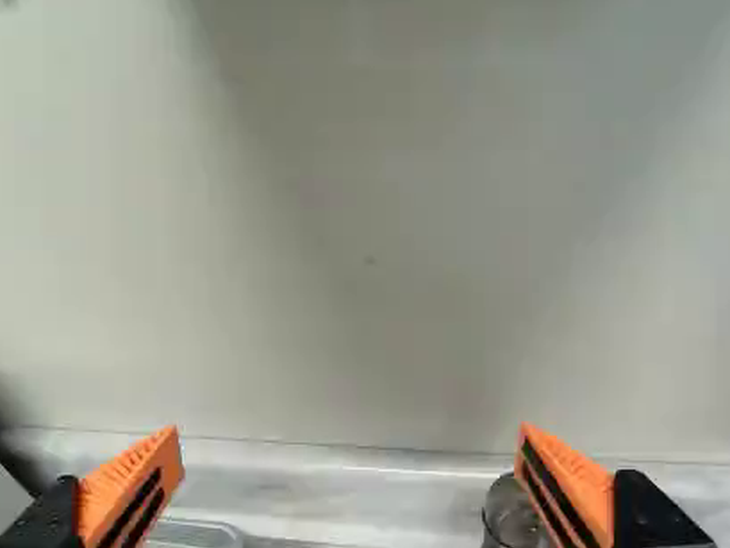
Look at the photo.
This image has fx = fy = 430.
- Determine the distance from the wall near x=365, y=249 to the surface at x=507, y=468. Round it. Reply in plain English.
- Straight-line distance, the wall near x=365, y=249 to the surface at x=507, y=468: 10 inches.
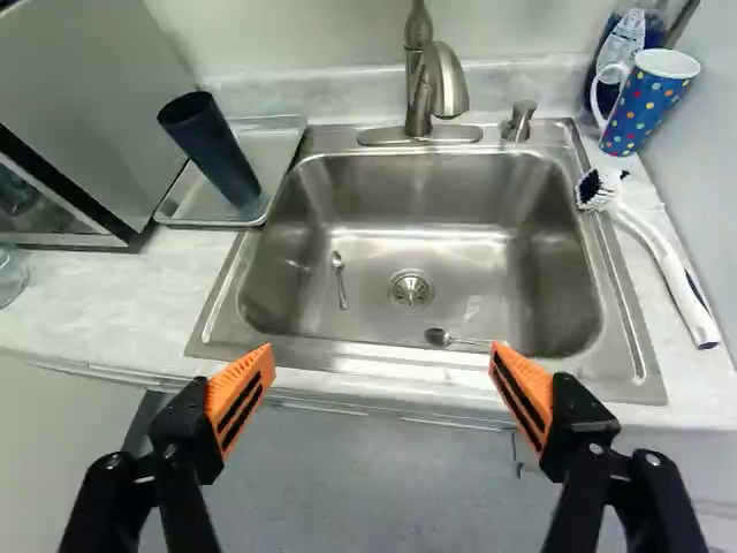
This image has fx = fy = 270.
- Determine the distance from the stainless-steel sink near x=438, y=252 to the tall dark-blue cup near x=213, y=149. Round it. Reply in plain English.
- Straight-line distance, the stainless-steel sink near x=438, y=252 to the tall dark-blue cup near x=213, y=149: 20 inches.
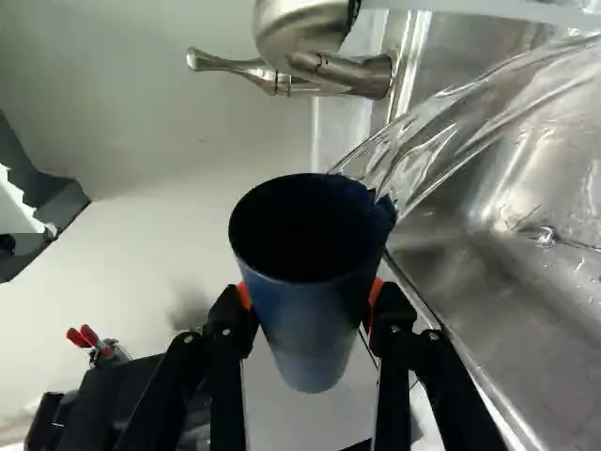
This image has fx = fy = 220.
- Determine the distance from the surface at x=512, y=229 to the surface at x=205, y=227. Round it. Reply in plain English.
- Straight-line distance, the surface at x=512, y=229 to the surface at x=205, y=227: 24 inches.
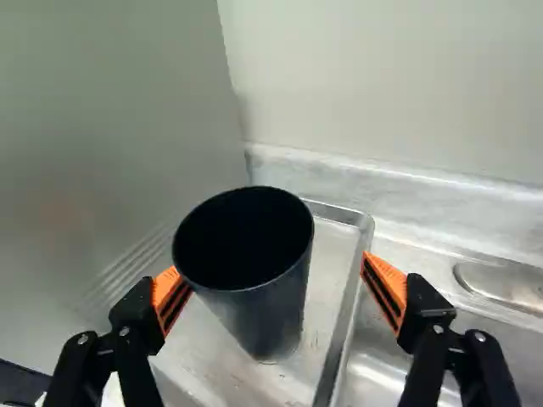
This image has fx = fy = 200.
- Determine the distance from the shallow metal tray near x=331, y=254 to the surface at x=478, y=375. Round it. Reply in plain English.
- Straight-line distance, the shallow metal tray near x=331, y=254 to the surface at x=478, y=375: 9 inches.
